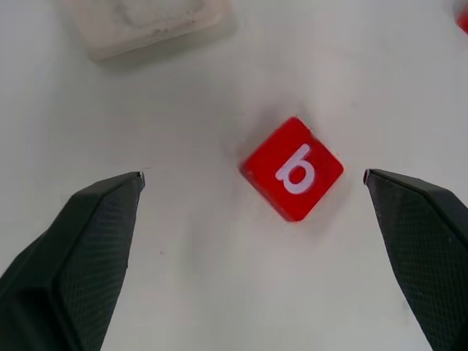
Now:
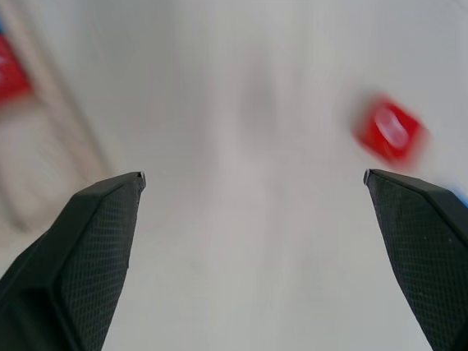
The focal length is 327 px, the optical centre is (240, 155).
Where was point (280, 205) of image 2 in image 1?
[363, 66]
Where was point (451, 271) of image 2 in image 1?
on the gripper
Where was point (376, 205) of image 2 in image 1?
on the gripper
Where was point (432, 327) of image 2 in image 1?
on the gripper
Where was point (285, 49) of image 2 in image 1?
out of view
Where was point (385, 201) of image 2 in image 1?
on the gripper
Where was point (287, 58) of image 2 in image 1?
out of view
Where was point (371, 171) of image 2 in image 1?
on the gripper
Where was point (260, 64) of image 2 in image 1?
out of view
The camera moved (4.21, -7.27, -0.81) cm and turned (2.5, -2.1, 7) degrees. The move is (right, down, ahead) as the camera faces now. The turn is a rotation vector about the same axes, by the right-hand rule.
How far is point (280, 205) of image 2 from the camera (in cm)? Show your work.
In image 1: (363, 66)
Lens distortion: small
With the camera's turn undone = (363, 66) rotated by (-2.5, 2.1, -7) degrees = (364, 65)
Disparity in y = 65 - 205 = -140 px
Pixels from centre = 65 - 155 = -90 px
Depth = (focal length × move down - pixels from centre × move ahead) / disparity = (327 × (-7.27) - (-90) × (-0.81)) / (-140) = (-2377.29 - 72.9) / (-140) = -2450.19 / (-140) = 17.5 cm
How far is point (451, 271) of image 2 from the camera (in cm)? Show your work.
In image 1: it moves with the camera, so can't triangulate
Depth by eye ≈ 6.4 cm
